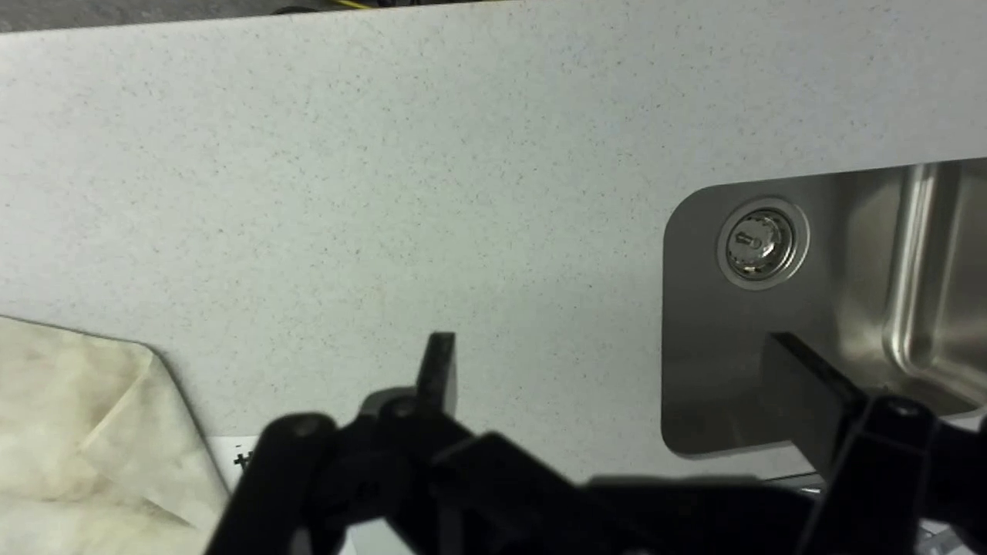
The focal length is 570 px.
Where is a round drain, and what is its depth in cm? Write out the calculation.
Position in the image: (762, 245)
Endpoints: (718, 244), (808, 244)
Apparent size = 808 - 718 = 90 px
True size ≈ 10.8 cm
Distance from the camera = focal length · true size / apparent size = 570 · 10.8 / 90 = 68.4 cm
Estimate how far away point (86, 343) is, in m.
0.444
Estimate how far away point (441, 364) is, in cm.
13.6
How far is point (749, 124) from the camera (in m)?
0.459
